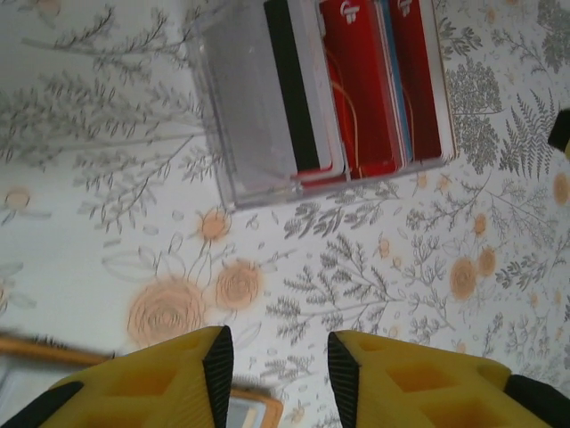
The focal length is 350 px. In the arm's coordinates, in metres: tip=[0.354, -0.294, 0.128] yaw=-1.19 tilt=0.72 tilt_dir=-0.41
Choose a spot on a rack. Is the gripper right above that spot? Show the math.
Rack: at (245, 116)
Where the gripper would land: (294, 341)
Offset right in the image ~ 0.028 m, after correcting for the viewing angle (in raw pixels, the point is left of the landing spot)
Offset up in the image ~ 0.090 m
Image right, in the arm's axes = (cos(yaw), sin(yaw)) = (cos(-1.19), sin(-1.19)) = (0.372, -0.928)
Image up, in the arm's axes = (-sin(yaw), cos(yaw)) = (0.928, 0.372)
Move = offset right * image right + offset up * image up = 0.028 * (0.372, -0.928) + 0.090 * (0.928, 0.372) = (0.094, 0.007) m
Goal = tip + move = (0.354, -0.294) + (0.094, 0.007) = (0.448, -0.287) m
Distance to move = sqrt(0.094**2 + 0.007**2) = 0.094 m
Lined up (within 0.02 m)? 0.094 >= 0.02, so no
